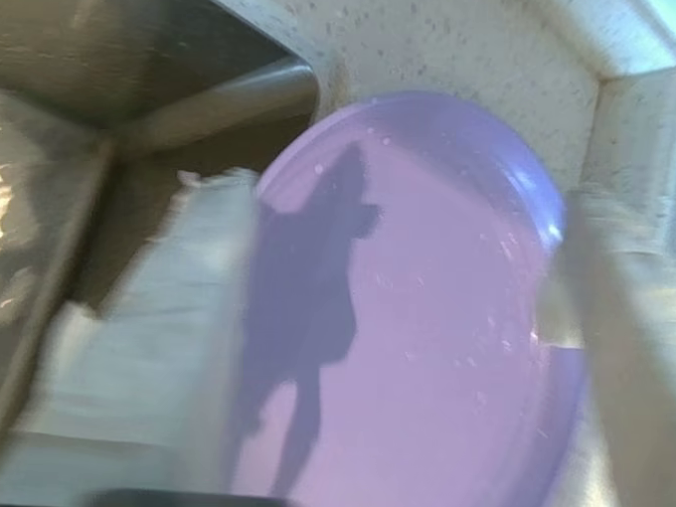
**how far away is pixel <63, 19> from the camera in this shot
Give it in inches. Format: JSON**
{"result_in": 11.7}

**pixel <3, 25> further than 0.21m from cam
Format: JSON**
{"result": true}

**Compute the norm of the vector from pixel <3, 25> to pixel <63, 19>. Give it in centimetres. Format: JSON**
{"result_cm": 4.1}

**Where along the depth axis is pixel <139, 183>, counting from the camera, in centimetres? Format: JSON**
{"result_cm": 38.4}

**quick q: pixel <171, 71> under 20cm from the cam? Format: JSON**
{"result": false}

